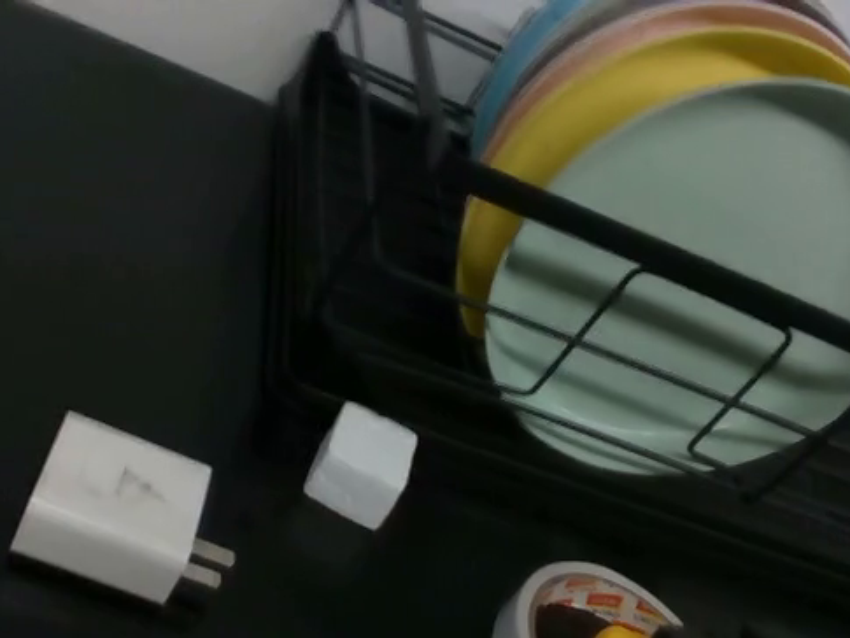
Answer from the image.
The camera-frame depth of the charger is 14 in.
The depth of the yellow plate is 17 in.
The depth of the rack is 24 in.
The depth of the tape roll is 17 in.
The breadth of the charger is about 3 in.
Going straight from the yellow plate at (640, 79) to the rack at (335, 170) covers 9 in.
